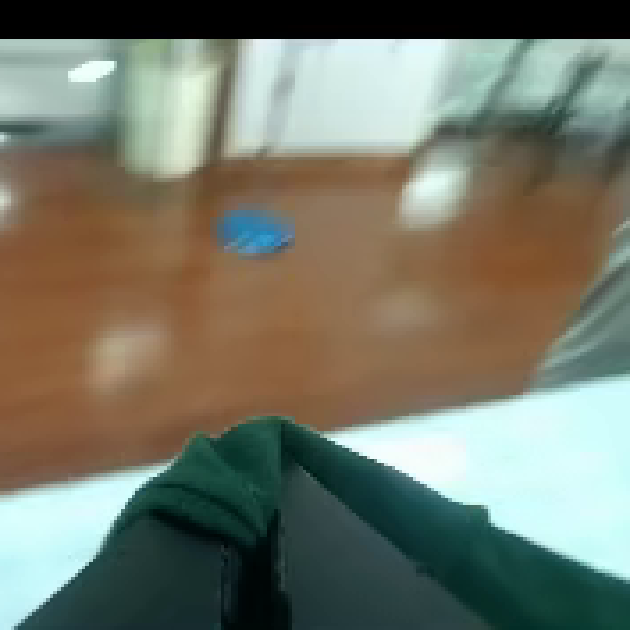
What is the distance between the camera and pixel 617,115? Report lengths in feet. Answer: About 11.9ft.
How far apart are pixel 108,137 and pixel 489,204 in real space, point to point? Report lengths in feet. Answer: About 4.6ft.
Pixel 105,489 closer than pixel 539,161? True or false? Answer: True.
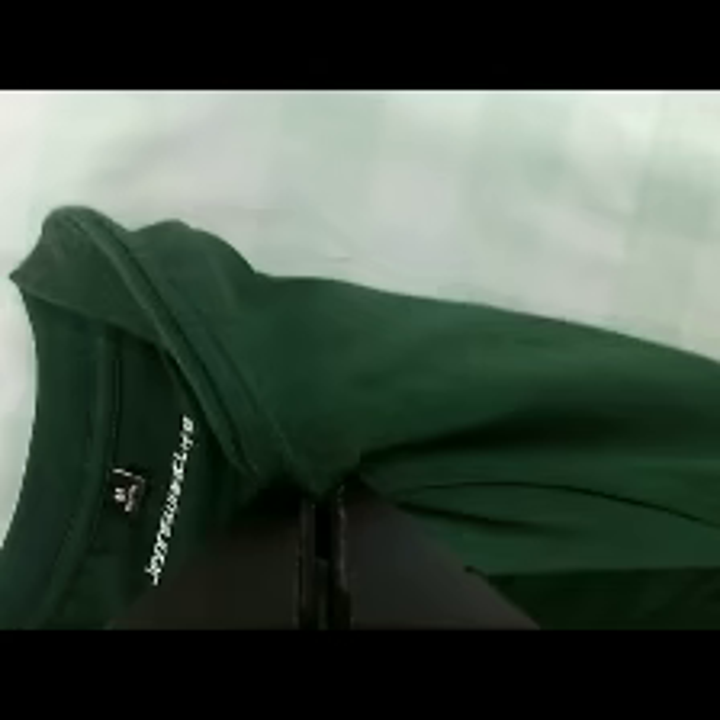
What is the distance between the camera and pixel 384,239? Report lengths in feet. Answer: About 1.0ft.
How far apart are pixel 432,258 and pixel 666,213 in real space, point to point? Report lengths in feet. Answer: About 0.4ft.
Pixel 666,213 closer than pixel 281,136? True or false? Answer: False.
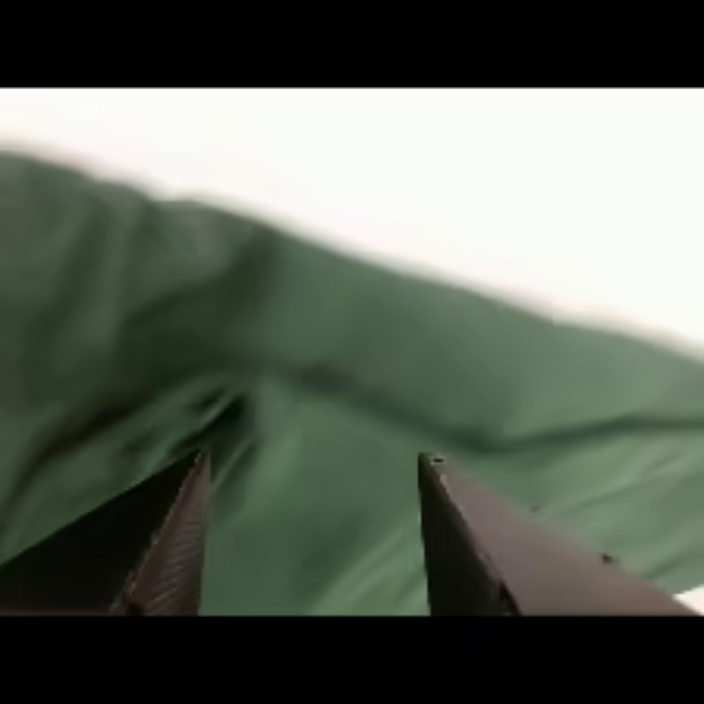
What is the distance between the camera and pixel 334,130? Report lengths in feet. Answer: About 0.7ft.
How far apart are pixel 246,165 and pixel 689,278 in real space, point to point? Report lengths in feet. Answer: About 1.0ft.
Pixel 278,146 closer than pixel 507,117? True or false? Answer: True.
